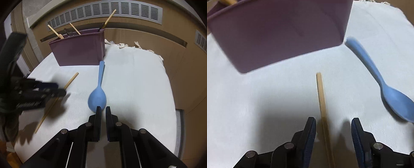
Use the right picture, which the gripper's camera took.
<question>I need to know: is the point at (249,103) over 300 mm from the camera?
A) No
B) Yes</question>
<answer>A</answer>
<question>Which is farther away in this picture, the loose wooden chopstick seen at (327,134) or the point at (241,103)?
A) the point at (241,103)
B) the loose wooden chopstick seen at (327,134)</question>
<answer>A</answer>
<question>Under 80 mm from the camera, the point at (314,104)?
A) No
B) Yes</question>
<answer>A</answer>
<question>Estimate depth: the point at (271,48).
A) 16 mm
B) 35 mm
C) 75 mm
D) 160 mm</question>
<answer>D</answer>
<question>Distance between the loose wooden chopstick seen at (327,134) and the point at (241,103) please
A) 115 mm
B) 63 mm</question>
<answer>A</answer>
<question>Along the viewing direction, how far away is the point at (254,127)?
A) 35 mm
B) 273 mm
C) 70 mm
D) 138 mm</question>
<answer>D</answer>
